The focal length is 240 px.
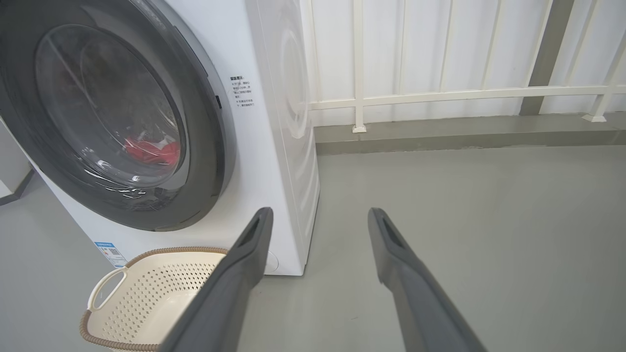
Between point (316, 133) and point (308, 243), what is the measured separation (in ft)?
2.259

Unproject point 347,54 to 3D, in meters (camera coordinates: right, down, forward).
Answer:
(0.160, -0.523, 1.032)

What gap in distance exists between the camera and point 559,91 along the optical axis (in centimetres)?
96.9

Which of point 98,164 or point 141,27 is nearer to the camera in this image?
point 141,27

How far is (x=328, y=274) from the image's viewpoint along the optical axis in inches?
23.49

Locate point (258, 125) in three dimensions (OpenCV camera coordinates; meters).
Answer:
(-0.084, -0.080, 0.390)

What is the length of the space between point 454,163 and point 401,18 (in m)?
0.624

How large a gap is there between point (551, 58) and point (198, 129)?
53.57 inches

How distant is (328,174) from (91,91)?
766 millimetres

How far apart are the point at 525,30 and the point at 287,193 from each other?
118.5 centimetres

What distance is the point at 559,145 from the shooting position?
932 mm

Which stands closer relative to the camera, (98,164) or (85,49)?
(85,49)

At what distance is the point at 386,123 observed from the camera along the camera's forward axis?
48.65 inches

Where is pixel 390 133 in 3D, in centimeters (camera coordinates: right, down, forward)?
(38.1, -19.8, 113.7)

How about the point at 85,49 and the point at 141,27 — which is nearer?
the point at 141,27

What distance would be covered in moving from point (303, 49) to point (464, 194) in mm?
680

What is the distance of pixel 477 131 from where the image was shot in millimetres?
1023

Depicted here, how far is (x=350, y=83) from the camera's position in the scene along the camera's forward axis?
3.596ft

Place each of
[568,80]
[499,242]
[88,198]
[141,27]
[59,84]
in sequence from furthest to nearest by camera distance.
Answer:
1. [568,80]
2. [499,242]
3. [88,198]
4. [59,84]
5. [141,27]

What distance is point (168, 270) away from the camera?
58.3cm

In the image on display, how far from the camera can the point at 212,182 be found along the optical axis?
408 mm

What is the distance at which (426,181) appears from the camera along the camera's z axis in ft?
2.861

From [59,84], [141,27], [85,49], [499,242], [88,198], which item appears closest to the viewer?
[141,27]
